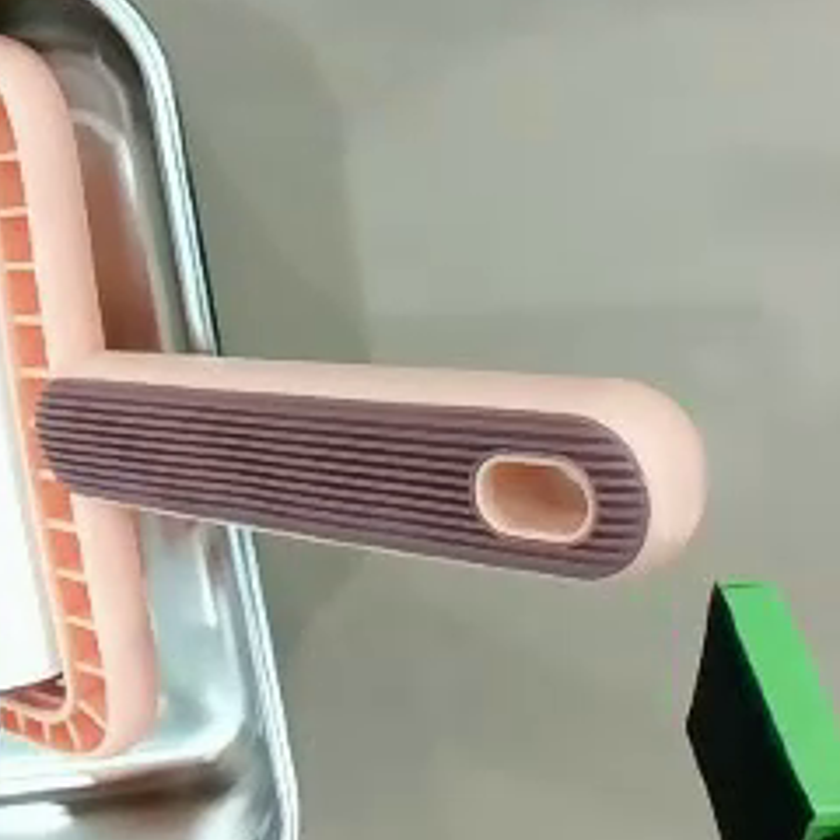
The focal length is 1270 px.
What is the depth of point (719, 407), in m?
0.270
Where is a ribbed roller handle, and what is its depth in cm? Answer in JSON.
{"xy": [372, 474], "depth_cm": 16.2}
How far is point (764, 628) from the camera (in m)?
0.122
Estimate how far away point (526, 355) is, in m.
0.265
